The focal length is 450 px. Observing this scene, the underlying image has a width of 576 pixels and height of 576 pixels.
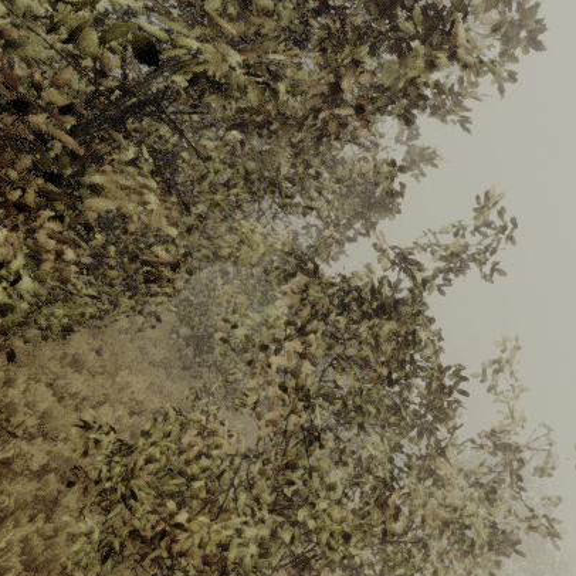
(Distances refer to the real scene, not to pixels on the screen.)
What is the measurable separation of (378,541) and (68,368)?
17.9 feet

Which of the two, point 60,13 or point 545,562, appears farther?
point 545,562

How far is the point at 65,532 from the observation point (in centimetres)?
399

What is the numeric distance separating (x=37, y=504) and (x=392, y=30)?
258 inches

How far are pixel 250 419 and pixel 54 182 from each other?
31.7 feet

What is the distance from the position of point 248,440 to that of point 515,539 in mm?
7850

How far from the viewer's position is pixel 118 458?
4.18 metres

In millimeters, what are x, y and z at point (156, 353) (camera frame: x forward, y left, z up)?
(10420, 2779, -1494)

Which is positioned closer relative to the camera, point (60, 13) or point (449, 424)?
point (60, 13)

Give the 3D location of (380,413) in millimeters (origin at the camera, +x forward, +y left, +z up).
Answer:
(4569, -988, -1322)

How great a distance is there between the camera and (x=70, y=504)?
19.6 feet

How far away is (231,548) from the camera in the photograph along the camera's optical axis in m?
3.28

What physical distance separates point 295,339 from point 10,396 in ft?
15.6

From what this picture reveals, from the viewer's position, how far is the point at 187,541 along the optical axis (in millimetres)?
3434

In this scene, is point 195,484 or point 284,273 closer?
point 195,484

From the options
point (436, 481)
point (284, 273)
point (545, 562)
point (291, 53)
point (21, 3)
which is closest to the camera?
point (291, 53)

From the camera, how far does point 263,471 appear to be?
3.07 m

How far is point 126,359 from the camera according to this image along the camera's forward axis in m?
8.74

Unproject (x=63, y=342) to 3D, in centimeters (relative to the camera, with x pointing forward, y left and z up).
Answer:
(797, 357, -93)

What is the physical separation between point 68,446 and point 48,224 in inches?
172

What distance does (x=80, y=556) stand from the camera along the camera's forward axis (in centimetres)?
398

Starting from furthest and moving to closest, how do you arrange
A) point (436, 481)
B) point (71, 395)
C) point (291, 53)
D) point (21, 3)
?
point (71, 395) > point (436, 481) > point (21, 3) > point (291, 53)

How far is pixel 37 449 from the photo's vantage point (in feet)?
20.8
